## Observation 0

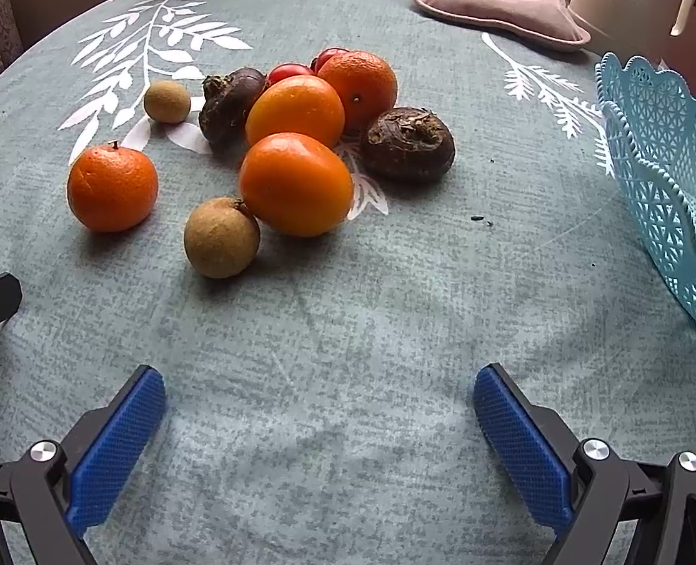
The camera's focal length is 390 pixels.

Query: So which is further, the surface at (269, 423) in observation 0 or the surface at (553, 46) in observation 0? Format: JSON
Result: {"answer": "surface at (553, 46) in observation 0"}
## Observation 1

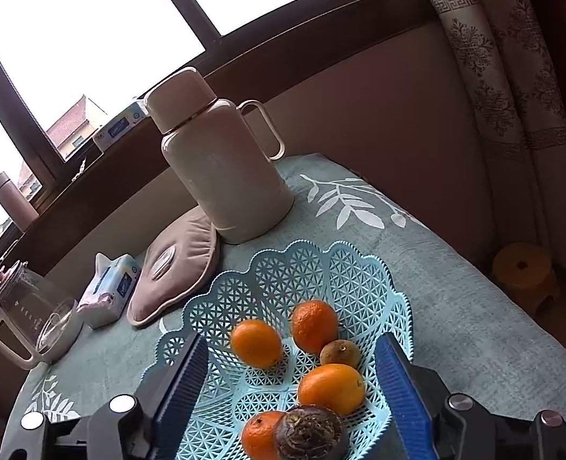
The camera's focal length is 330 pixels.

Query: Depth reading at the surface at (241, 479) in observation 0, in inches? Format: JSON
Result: {"answer_in": 3.7}
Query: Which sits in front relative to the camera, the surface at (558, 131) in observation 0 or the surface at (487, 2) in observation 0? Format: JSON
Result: {"answer": "surface at (558, 131) in observation 0"}
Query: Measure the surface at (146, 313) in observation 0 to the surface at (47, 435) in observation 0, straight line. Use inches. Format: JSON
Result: {"answer_in": 2.4}
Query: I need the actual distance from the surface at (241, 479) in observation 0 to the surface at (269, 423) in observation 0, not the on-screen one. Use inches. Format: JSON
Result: {"answer_in": 0.7}
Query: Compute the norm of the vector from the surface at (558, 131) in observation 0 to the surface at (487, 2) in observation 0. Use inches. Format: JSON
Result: {"answer_in": 6.5}
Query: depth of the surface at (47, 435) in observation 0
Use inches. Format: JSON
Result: {"answer_in": 3.8}
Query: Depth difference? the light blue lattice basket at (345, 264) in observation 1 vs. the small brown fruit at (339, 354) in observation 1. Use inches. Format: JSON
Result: {"answer_in": 1.5}
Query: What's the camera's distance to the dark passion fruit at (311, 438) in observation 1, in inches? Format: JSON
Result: {"answer_in": 5.7}
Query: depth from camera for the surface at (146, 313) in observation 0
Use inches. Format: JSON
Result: {"answer_in": 4.8}
